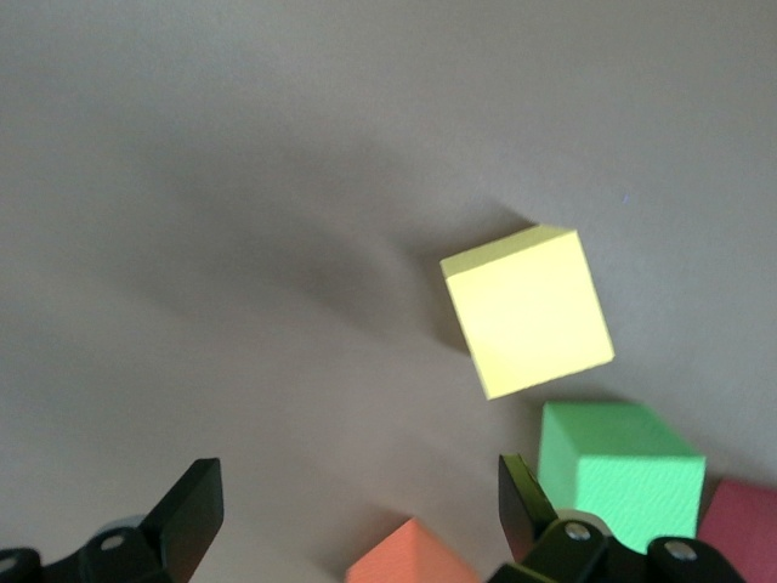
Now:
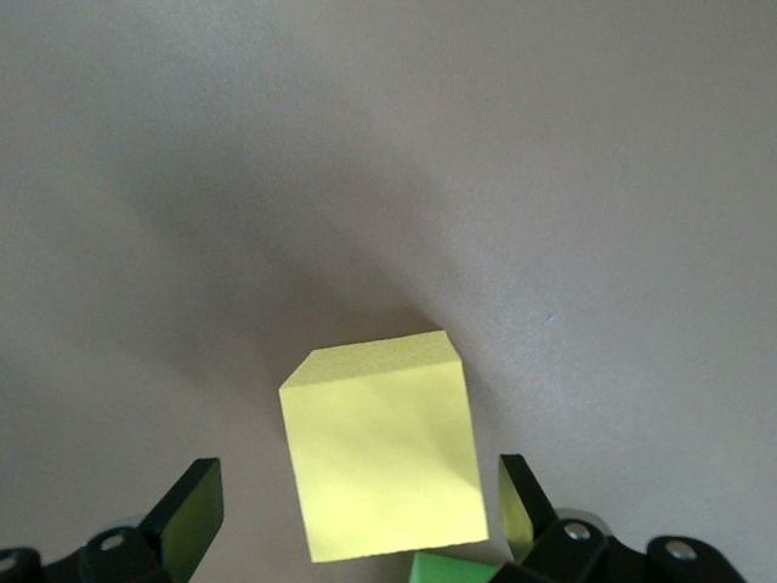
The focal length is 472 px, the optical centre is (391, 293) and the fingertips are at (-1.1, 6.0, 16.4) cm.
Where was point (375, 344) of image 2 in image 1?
[495, 241]
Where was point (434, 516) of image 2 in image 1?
[572, 349]
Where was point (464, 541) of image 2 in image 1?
[596, 363]
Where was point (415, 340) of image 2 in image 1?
[527, 232]
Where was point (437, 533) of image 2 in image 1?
[577, 361]
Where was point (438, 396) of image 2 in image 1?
[561, 260]
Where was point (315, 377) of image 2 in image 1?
[462, 267]
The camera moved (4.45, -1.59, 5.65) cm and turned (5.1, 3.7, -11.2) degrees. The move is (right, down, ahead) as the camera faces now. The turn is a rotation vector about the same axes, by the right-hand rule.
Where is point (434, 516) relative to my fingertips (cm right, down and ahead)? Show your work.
Match in image 1: (572, 349)
Lens distortion: small
With the camera's turn undone = (572, 349) rotated by (-5.1, -3.7, 11.2) degrees = (523, 421)
Shift in y = 421 − 516 = -95 px
Pixels from centre = 421 − 293 = 128 px
Depth = (focal length × move down − pixels from centre × move ahead) ÷ shift = (472 × (-1.59) − 128 × 5.65) ÷ (-95) = (-750.48 − 723.2) ÷ (-95) = -1473.68 ÷ (-95) = 15.5 cm
Right of the camera = (x − centre x) × depth ÷ focal length = (434 − 391) × 15.5 ÷ 472 = 1.4 cm
Down from the camera = (y − centre y) × depth ÷ focal length = (516 − 293) × 15.5 ÷ 472 = 7.3 cm
Offset = (right, down, depth) − fingertips = (1.4, 7.3, 15.5) − (-1.1, 6.0, 16.4) = (2.5, 1.3, -0.9) cm
Between the fingers? maybe
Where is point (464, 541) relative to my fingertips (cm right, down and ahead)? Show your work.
Match in image 1: (596, 363)
Lens distortion: small
With the camera's turn undone = (596, 363) rotated by (-5.1, -3.7, 11.2) degrees = (543, 440)
Shift in y = 440 − 541 = -101 px
Pixels from centre = 440 − 293 = 147 px
Depth = (focal length × move down − pixels from centre × move ahead) ÷ shift = (472 × (-1.59) − 147 × 5.65) ÷ (-101) = (-750.48 − 830.55) ÷ (-101) = -1581.03 ÷ (-101) = 15.7 cm
Right of the camera = (x − centre x) × depth ÷ focal length = (464 − 391) × 15.7 ÷ 472 = 2.4 cm
Down from the camera = (y − centre y) × depth ÷ focal length = (541 − 293) × 15.7 ÷ 472 = 8.2 cm
Offset = (right, down, depth) − fingertips = (2.4, 8.2, 15.7) − (-1.1, 6.0, 16.4) = (3.5, 2.2, -0.7) cm
Between the fingers? no
